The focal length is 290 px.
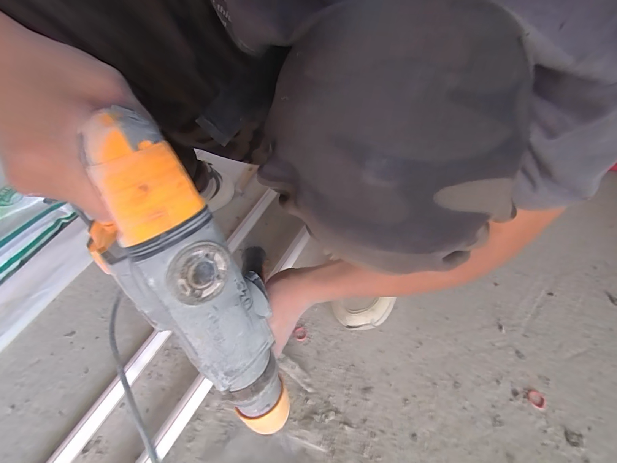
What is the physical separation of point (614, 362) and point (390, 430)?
342mm

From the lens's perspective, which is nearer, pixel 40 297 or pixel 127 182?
pixel 127 182

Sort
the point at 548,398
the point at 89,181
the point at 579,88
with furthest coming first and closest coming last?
1. the point at 548,398
2. the point at 89,181
3. the point at 579,88

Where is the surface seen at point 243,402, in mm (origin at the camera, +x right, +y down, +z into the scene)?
(-62, 165, 282)

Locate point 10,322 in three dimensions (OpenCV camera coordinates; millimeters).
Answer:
(-525, 159, 516)

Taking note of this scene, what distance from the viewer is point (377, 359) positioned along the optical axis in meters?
0.44

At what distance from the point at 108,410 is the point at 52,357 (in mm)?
178

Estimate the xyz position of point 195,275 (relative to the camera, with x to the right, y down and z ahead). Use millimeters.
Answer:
(-82, 32, 210)

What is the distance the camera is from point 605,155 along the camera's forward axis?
0.629 feet

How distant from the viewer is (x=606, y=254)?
21.35 inches

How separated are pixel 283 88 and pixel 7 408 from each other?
63.9cm

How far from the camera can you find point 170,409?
1.395ft

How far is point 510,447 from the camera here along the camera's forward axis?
0.36 meters

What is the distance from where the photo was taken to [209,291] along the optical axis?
221 millimetres

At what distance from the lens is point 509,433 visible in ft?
1.22

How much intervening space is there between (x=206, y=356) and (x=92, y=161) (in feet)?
0.54

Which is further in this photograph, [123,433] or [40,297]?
[40,297]

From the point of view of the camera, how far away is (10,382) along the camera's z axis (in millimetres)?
471

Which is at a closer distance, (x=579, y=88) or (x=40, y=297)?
(x=579, y=88)

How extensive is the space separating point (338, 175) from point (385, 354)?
40.8cm

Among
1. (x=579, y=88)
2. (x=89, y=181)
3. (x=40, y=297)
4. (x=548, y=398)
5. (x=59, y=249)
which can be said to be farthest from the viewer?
(x=59, y=249)

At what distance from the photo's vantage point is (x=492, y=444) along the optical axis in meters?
0.37

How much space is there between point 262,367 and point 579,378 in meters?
0.45
